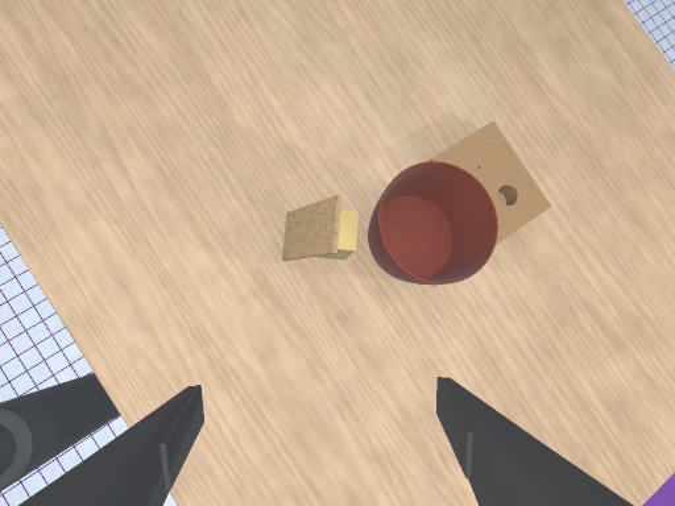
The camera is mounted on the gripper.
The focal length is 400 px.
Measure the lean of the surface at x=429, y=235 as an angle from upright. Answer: roughly 90°
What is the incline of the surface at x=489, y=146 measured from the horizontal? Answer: roughly 0°
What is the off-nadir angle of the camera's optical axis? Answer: roughly 12°
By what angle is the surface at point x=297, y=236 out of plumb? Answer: roughly 28°
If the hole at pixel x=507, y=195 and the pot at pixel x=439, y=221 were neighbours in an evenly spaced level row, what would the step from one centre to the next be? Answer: roughly 14.6 cm
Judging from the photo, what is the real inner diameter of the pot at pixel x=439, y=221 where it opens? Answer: roughly 14.0 cm
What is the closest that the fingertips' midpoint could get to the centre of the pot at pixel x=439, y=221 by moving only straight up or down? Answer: roughly 21.6 cm
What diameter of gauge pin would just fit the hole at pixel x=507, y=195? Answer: roughly 3.0 cm
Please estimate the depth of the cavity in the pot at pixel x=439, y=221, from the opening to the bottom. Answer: roughly 9.7 cm
